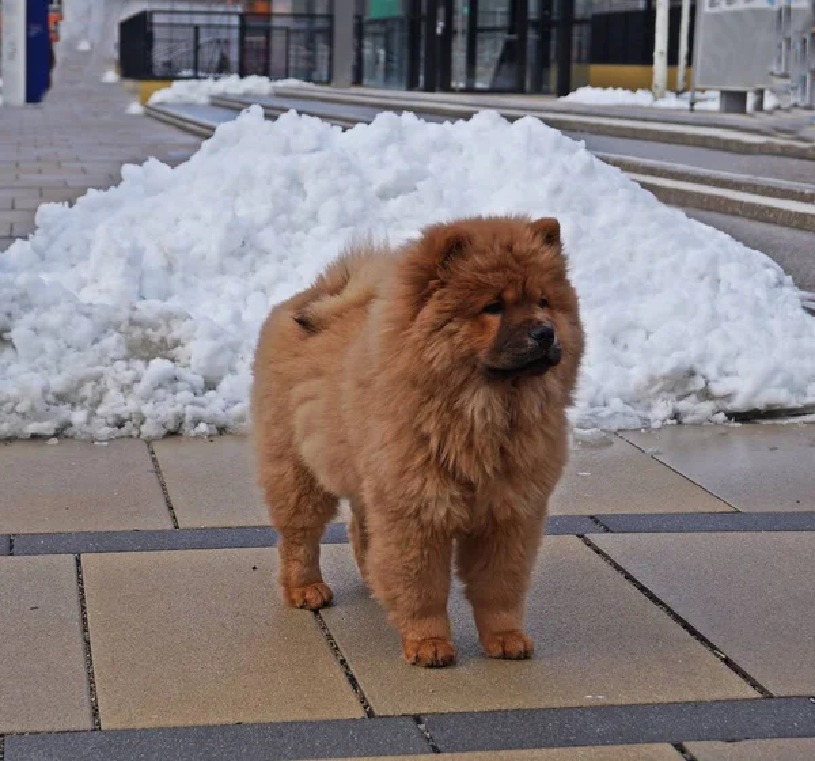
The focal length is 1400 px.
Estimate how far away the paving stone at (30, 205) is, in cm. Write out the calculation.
Edges: (11, 202), (46, 203)
True size ≈ 34.8 cm
Size in pixels = √((46 - 11)² + (203 - 202)²) = 35 px
Depth = focal length × true size / size in pixels = 1400 × 34.8 / 35 = 1392.0 cm
